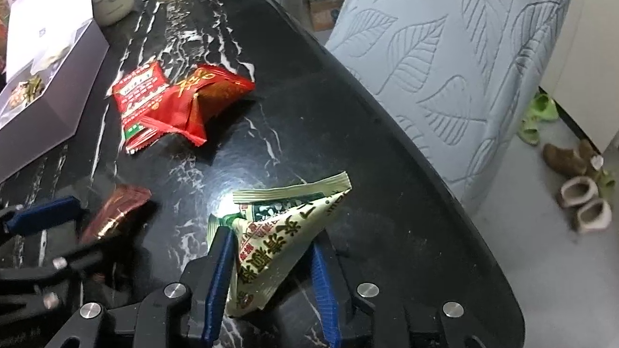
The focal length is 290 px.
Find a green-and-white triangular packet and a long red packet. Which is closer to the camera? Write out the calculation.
Green-and-white triangular packet: pixel (276, 224), depth: about 10.1 cm
Long red packet: pixel (195, 99), depth: about 17.3 cm
Compare the depths: 10.1 < 17.3
Closer: green-and-white triangular packet
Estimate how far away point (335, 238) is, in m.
0.129
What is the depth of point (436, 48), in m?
0.332
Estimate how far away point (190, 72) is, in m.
0.253
